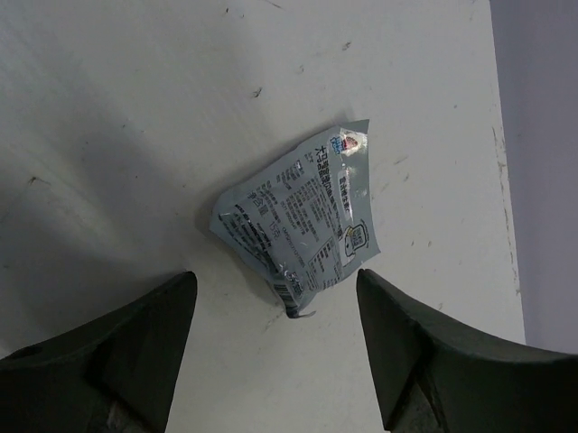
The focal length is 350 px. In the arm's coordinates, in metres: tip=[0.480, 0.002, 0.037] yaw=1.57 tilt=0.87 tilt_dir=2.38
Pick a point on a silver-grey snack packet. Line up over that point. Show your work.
Silver-grey snack packet: at (298, 221)
Spot straight below the gripper: (257, 268)
Error right in the picture ≈ 0.027 m
Error up in the picture ≈ 0.017 m
Picture right, in the arm's axes = (cos(yaw), sin(yaw)) = (cos(1.57), sin(1.57)) = (0.001, 1.000)
Picture up, in the arm's axes = (-sin(yaw), cos(yaw)) = (-1.000, 0.001)
Move = error right × picture right + error up × picture up = 0.027 × (0.001, 1.000) + 0.017 × (-1.000, 0.001) = (-0.017, 0.027) m
Target = tip + move = (0.480, 0.002) + (-0.017, 0.027) = (0.463, 0.029) m
Length of the move = √((-0.017)² + 0.027²) = 0.032 m
Lined up to begin with (within 0.02 m)? 0.032 ≥ 0.02, so no
